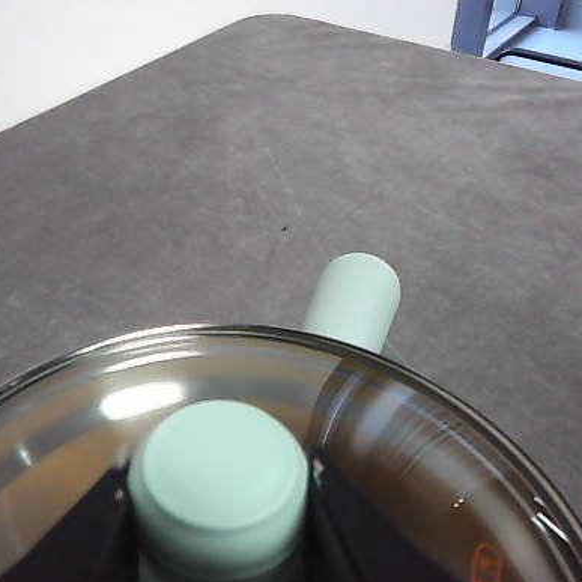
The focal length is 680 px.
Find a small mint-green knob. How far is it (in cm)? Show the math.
Pixel: (217, 475)
Opposite edges: (217, 400), (217, 578)
Apparent size = 578 - 400 = 178 px
True size ~ 2.9 cm
Distance from the camera = focal length * true size / apparent size = 680 * 2.9 / 178 = 11.1 cm
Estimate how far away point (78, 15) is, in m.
0.647
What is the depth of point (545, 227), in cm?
49.1
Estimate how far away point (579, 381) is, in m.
0.378
